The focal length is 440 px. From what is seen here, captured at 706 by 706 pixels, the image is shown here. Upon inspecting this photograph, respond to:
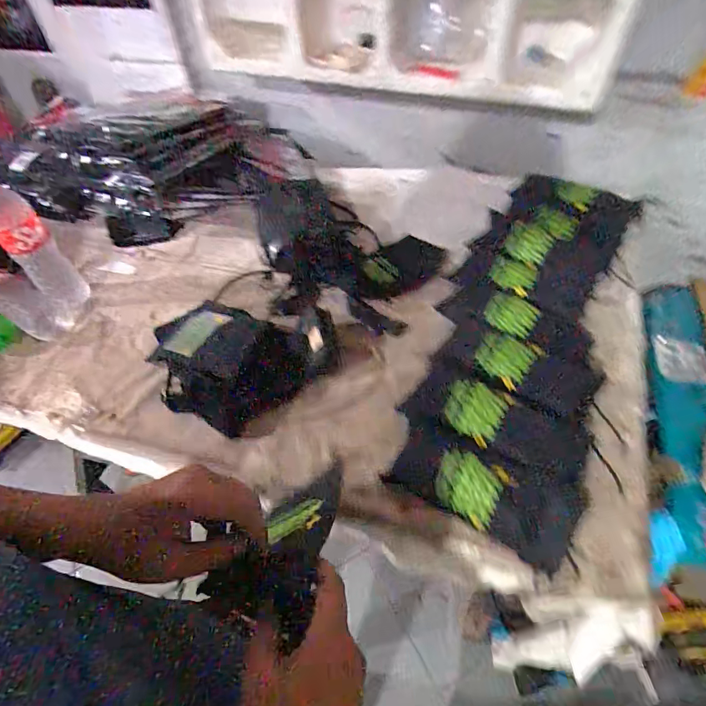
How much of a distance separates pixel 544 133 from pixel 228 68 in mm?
613

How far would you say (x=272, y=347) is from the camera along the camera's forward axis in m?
0.613

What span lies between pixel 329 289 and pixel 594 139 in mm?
611

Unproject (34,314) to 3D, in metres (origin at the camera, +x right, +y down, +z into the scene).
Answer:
(-0.499, -0.059, 0.699)

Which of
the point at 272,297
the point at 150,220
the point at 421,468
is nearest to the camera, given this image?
the point at 421,468

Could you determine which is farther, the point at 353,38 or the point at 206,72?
the point at 206,72

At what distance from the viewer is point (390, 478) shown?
1.624 ft

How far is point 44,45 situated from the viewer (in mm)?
1037

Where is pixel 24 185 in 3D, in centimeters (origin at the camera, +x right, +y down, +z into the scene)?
(-65.4, -33.3, 89.7)

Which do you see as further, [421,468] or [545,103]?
[545,103]

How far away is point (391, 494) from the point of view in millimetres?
483

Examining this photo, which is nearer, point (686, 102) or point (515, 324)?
point (515, 324)

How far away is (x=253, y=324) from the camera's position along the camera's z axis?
618mm

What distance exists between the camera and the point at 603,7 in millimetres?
708

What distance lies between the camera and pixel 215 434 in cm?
56.8

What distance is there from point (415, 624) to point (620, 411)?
0.984 meters

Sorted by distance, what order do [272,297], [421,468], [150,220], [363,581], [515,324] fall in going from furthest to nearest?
[363,581] → [150,220] → [272,297] → [515,324] → [421,468]

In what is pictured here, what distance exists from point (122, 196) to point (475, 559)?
2.768 ft

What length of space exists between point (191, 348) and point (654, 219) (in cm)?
87.1

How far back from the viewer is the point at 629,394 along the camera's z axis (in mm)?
538

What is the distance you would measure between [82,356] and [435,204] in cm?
68.2

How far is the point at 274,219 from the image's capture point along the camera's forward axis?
0.875m

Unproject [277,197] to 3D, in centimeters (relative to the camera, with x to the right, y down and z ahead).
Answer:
(-14.7, -30.3, 86.7)
